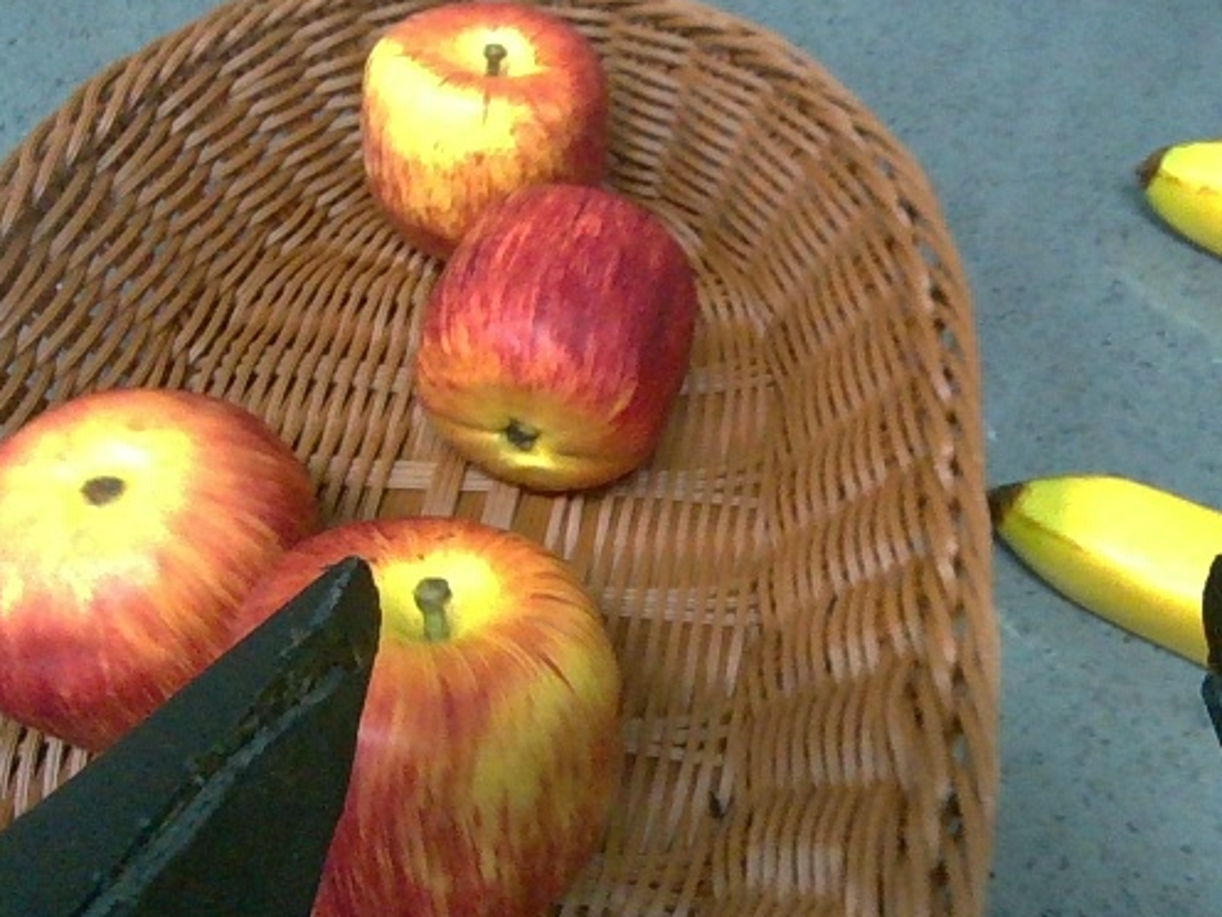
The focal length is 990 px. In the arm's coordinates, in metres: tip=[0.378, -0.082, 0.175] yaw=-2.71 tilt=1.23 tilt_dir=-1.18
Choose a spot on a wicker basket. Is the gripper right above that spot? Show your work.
Wicker basket: at (181, 230)
Going straight down, the gripper lands at: (631, 887)
Gap right in the picture: about -0.135 m
Gap up in the picture: about 0.154 m
Picture right, in the arm's axes = (cos(yaw), sin(yaw)) = (cos(-2.71), sin(-2.71)) = (-0.908, -0.418)
Picture up, in the arm's axes = (-sin(yaw), cos(yaw)) = (0.418, -0.908)
Move = gap right * picture right + gap up * picture up = -0.135 * (-0.908, -0.418) + 0.154 * (0.418, -0.908) = (0.187, -0.083) m
Target = tip + move = (0.378, -0.082) + (0.187, -0.083) = (0.565, -0.165) m
Distance to move = sqrt(0.187^2 + (-0.083)^2) = 0.205 m
Lined up (within 0.02 m)? 0.205 >= 0.02, so no
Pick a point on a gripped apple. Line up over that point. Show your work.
Gripped apple: at (99, 550)
Going straight down, the gripper lands at: (631, 887)
Gap right in the picture: about -0.102 m
Gap up in the picture: about 0.035 m
Picture right, in the arm's axes = (cos(yaw), sin(yaw)) = (cos(-2.71), sin(-2.71)) = (-0.908, -0.418)
Picture up, in the arm's axes = (-sin(yaw), cos(yaw)) = (0.418, -0.908)
Move = gap right * picture right + gap up * picture up = -0.102 * (-0.908, -0.418) + 0.035 * (0.418, -0.908) = (0.107, 0.011) m
Target = tip + move = (0.378, -0.082) + (0.107, 0.011) = (0.485, -0.071) m
Distance to move = sqrt(0.107^2 + 0.011^2) = 0.108 m
Lined up to begin with (within 0.02 m)? 0.108 >= 0.02, so no
